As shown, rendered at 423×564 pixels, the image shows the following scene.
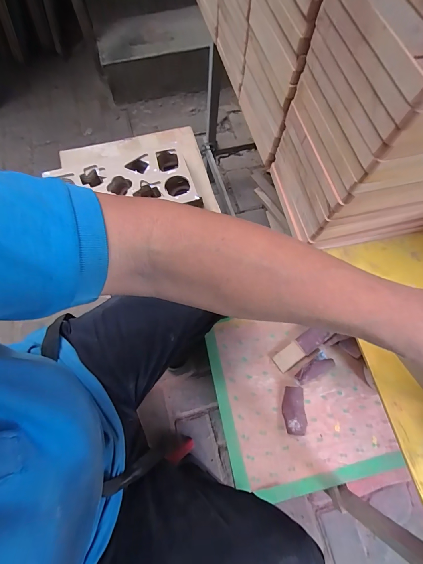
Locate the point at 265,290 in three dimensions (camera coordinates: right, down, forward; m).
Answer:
(0.038, 0.006, 0.200)

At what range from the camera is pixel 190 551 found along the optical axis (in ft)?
1.21

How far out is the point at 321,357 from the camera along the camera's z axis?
2.266 feet

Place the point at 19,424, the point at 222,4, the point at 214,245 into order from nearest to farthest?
1. the point at 214,245
2. the point at 19,424
3. the point at 222,4

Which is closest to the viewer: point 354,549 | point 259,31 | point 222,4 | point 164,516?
point 259,31

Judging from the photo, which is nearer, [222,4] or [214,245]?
[214,245]

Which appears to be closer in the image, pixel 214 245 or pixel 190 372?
pixel 214 245

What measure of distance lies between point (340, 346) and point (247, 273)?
61.8 cm

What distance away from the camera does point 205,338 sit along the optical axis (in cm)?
69.9

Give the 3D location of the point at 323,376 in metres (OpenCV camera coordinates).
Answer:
(0.269, 0.228, 0.682)

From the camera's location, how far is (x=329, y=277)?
19.9 centimetres

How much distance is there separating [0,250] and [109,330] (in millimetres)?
323

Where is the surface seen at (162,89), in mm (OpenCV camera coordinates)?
(-215, -841, 1230)

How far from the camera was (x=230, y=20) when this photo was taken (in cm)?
44.8

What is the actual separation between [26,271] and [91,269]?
0.118 ft

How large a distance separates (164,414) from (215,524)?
492mm

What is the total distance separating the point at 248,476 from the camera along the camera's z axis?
1.977 ft

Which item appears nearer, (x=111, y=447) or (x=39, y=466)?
(x=39, y=466)

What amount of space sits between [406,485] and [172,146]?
108.4 cm

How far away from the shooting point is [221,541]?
37.2cm

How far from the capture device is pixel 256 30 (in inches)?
14.35

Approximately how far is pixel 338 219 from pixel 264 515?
1.420ft

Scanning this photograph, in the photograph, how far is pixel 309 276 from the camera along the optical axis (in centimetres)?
19.7
